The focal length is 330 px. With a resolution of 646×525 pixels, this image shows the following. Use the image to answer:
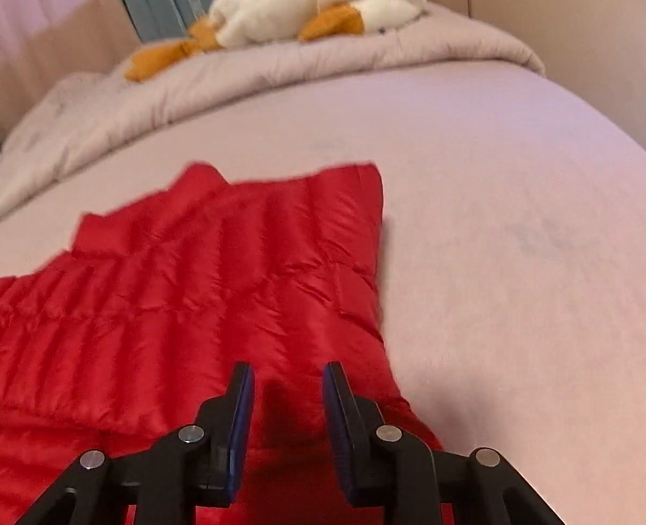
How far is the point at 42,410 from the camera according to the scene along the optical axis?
0.14 metres

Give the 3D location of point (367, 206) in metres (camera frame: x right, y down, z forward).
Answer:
(0.027, -0.033, 0.193)

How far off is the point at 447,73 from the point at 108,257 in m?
0.56

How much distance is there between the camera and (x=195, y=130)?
1.562 ft

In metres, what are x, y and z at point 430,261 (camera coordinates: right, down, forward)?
(0.078, -0.001, 0.232)

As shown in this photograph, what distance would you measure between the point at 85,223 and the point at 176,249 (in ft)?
0.58

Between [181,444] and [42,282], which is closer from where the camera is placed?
[181,444]

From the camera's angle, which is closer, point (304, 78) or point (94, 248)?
point (94, 248)

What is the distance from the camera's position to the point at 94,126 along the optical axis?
1.640ft

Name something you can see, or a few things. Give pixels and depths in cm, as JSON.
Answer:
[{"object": "bed sheet", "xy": [531, 251], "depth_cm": 22.0}, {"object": "jacket", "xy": [192, 289], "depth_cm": 18.5}]

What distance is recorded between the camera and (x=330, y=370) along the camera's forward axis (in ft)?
0.35

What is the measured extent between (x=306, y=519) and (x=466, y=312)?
0.15 metres

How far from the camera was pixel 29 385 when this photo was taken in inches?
5.86

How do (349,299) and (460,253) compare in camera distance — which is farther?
(460,253)

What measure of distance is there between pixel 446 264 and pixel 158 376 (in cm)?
19.9

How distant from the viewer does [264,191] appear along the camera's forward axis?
0.24m

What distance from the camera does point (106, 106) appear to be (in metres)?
0.56

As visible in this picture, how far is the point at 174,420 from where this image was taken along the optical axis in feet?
0.44
